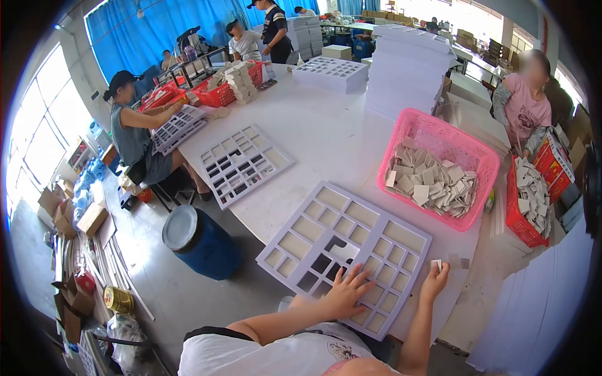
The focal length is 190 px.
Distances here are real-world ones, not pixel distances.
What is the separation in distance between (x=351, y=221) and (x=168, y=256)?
76.92 inches

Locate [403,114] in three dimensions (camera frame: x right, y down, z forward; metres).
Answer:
(0.316, -0.240, 0.524)

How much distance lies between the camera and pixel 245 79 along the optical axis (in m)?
1.104

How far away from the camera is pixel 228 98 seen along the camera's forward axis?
4.020 ft

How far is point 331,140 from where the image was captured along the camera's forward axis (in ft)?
2.817

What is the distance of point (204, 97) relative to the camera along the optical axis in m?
1.255

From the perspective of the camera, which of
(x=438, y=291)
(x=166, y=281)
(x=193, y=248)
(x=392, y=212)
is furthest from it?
(x=166, y=281)

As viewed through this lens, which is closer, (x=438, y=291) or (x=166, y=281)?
(x=438, y=291)

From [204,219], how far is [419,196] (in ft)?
3.371

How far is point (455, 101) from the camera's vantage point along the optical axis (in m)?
0.738

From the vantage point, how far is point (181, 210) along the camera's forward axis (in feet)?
3.184

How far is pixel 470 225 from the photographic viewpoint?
465 millimetres

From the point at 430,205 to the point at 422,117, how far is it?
29.7cm

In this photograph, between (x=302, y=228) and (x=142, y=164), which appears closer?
(x=302, y=228)

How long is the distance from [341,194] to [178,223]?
911 millimetres

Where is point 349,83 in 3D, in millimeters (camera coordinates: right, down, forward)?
(294, -688, 1100)

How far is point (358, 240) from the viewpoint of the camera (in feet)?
1.765

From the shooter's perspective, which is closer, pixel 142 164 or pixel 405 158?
pixel 405 158

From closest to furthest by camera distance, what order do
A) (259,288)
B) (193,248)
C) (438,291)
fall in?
1. (438,291)
2. (193,248)
3. (259,288)

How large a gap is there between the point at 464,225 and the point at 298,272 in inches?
22.38

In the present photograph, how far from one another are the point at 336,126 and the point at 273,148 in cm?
33.4

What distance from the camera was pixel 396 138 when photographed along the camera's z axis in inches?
22.16

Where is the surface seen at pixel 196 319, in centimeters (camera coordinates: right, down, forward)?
(-87.9, 105.9, 112.8)
